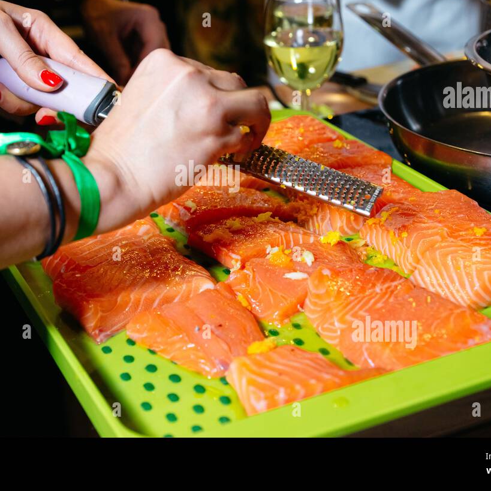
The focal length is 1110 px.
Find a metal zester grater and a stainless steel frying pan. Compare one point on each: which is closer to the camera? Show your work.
Metal zester grater: pixel (309, 178), depth ≈ 88.3 cm
Stainless steel frying pan: pixel (478, 145), depth ≈ 100.9 cm
Comparison: 88.3 < 100.9
Answer: metal zester grater
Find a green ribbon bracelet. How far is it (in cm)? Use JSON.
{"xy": [53, 148], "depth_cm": 73.8}
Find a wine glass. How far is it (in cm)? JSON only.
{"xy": [303, 36], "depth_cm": 114.7}
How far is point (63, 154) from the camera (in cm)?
74.2
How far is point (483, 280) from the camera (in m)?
0.829
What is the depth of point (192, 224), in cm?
94.1
